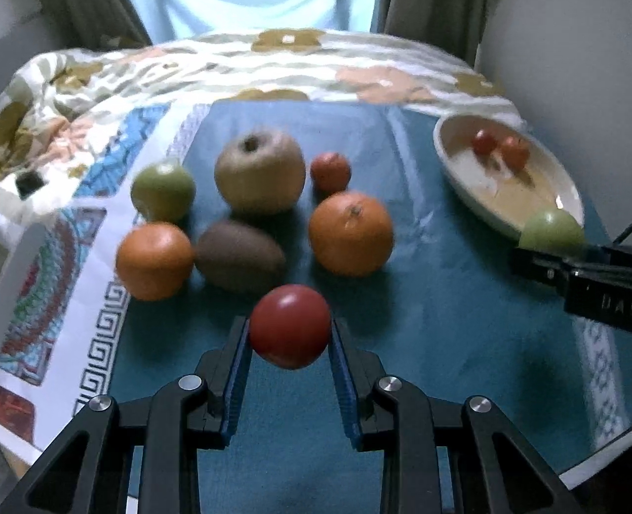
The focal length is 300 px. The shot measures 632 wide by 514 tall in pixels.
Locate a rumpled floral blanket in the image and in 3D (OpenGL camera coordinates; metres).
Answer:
(244, 65), at (-0.223, 0.625, -0.830)

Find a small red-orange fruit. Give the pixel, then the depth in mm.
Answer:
(330,172), 251 mm

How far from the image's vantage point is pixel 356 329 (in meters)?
0.20

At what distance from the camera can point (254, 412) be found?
0.17 metres

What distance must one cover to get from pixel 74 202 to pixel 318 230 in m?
0.27

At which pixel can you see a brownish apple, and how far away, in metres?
(259,171), 0.202 metres

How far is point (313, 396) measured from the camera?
0.575ft

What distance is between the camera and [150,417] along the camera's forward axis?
0.195ft

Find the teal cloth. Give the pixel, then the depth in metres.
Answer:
(441, 292), 0.219 metres

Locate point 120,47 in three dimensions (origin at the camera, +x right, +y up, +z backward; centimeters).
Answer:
(-98.0, 107.7, -103.5)

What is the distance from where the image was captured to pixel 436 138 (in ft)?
0.89

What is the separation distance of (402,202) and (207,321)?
193 millimetres

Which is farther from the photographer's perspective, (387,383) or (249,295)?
(249,295)

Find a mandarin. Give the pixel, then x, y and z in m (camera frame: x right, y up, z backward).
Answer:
[155,260], at (-0.101, -0.003, -0.174)

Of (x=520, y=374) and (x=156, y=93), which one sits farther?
(x=156, y=93)

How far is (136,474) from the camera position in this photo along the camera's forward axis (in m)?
0.12

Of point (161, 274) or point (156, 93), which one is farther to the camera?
point (156, 93)

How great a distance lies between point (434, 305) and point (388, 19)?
1.47m

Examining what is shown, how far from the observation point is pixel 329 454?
0.15 meters

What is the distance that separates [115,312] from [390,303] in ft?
0.68

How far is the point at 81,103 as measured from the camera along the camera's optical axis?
686 mm

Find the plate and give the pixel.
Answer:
(466, 184)

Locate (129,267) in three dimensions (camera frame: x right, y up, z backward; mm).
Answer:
(-119, -8, -169)
